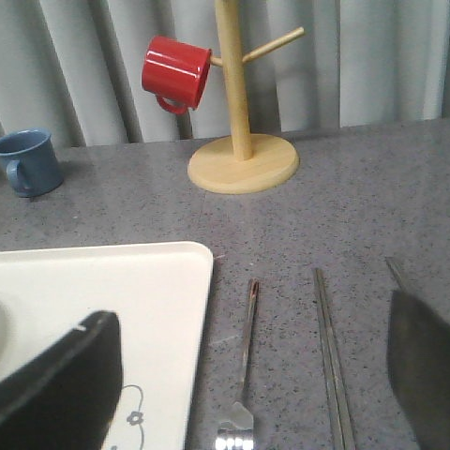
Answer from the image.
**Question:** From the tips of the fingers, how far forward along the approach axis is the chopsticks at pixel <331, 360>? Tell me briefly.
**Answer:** 19.5 cm in the pointing direction.

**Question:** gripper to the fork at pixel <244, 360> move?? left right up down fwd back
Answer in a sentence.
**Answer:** The fork at pixel <244, 360> is 0.8 cm to the left, 16.2 cm down and 20.0 cm forward.

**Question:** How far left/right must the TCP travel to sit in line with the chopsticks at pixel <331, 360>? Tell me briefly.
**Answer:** About 5.9 cm to the right, I think.

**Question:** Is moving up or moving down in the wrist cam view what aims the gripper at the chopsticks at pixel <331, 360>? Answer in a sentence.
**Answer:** That's a move down.

